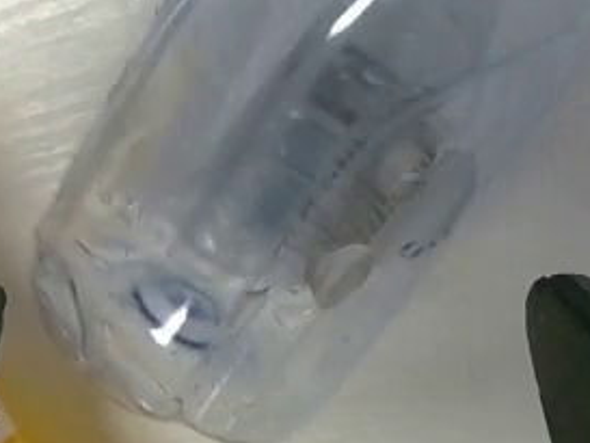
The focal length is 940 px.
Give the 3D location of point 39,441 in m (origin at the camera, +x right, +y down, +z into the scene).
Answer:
(-0.055, 0.047, 0.203)

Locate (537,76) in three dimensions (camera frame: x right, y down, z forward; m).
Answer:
(0.042, -0.026, 0.163)

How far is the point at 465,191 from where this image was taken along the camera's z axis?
0.173 meters

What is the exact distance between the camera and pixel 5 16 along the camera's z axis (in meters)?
0.168

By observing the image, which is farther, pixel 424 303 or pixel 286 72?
pixel 424 303

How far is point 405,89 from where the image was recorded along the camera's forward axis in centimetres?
15.7

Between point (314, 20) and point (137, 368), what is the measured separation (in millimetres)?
74

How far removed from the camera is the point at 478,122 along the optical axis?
0.165m

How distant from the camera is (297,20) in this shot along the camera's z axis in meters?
0.153

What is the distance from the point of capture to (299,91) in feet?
0.510

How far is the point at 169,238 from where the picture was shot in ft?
0.537

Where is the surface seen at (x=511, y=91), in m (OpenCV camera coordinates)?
(0.038, -0.023, 0.164)

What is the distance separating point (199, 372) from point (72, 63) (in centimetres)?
6.2

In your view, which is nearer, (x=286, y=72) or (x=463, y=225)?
(x=286, y=72)

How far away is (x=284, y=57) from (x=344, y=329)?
5.5 centimetres

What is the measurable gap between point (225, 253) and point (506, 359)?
6.2 cm

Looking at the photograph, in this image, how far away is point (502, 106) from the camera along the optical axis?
0.165 metres

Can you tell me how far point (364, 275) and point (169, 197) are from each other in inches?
1.52

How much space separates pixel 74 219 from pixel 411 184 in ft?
0.204

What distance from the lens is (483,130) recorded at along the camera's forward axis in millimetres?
167
